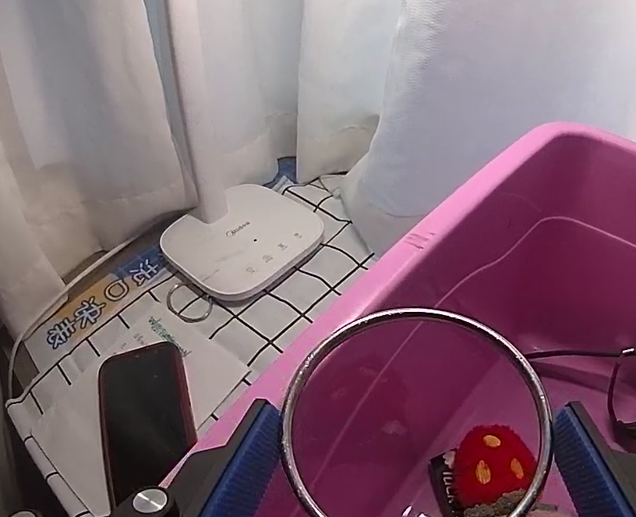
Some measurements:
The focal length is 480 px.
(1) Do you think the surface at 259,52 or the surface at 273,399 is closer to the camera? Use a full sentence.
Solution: Between the surface at 259,52 and the surface at 273,399, the one that comes first in depth is the surface at 273,399.
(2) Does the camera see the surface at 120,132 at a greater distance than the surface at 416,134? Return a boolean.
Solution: True
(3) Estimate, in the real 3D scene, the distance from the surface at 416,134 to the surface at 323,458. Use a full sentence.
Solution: From the surface at 416,134 to the surface at 323,458 it is 242 millimeters.
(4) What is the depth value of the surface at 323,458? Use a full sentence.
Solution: Relative to the camera, the surface at 323,458 sits at a depth of 179 millimeters.
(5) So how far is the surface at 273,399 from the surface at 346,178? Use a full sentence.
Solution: From the surface at 273,399 to the surface at 346,178 it is 361 millimeters.
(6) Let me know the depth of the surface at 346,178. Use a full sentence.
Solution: As far as I can tell, the surface at 346,178 is 481 millimeters from the camera.
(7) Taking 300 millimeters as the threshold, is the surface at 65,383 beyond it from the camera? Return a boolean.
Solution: True
